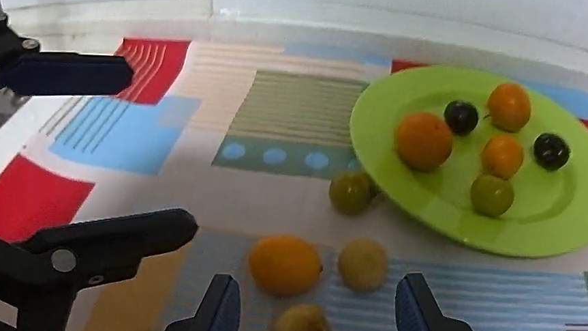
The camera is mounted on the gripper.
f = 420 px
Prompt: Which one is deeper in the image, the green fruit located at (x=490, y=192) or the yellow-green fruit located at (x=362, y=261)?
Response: It's the green fruit.

